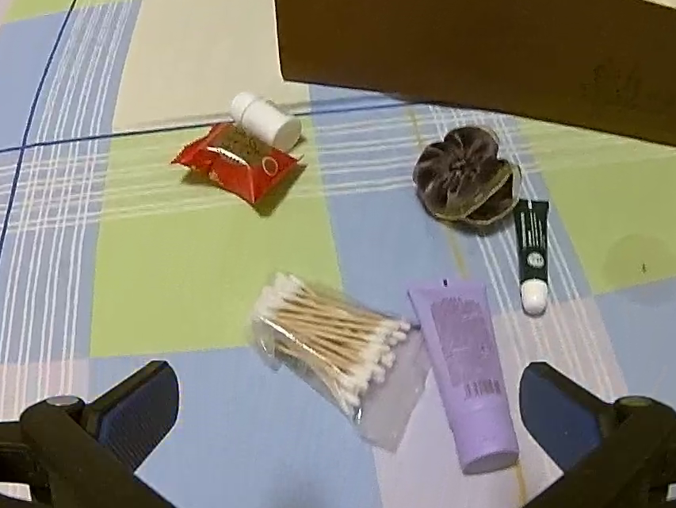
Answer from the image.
If someone subtracted the length of the red snack packet at (227, 155) from the length of the large cardboard box at (645, 40) and got a negative number, did they make an error?
(a) no
(b) yes
(b) yes
Along a one-metre shelf, which could you line up more of, end to end: the red snack packet at (227, 155) or the large cardboard box at (645, 40)?
(a) the large cardboard box
(b) the red snack packet
(b) the red snack packet
